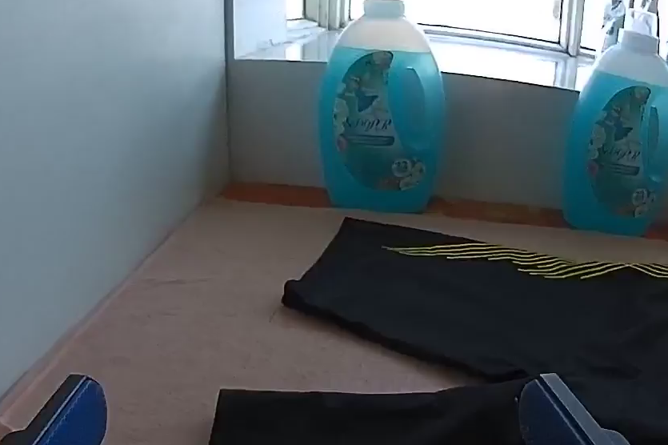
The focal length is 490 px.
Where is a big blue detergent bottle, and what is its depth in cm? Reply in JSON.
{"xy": [382, 98], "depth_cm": 59.3}
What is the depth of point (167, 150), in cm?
55.5
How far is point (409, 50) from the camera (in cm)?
57.1
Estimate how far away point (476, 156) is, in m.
0.672
